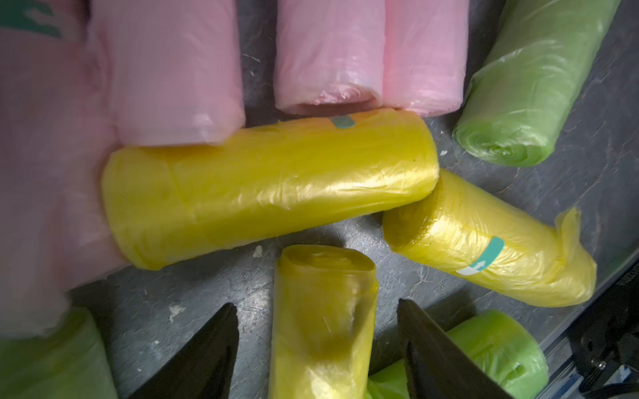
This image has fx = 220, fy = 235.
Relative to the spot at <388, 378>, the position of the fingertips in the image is higher.
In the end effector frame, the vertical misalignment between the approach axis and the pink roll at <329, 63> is 9.0 cm up.
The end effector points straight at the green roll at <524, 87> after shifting 11.2 cm to the right and 8.0 cm up.
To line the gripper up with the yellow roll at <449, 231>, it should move 6.6 cm to the right and 2.0 cm up.
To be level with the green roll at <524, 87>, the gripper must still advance 7.0 cm.
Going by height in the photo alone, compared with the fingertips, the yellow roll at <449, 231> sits higher.
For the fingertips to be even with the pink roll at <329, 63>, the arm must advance 3.8 cm.
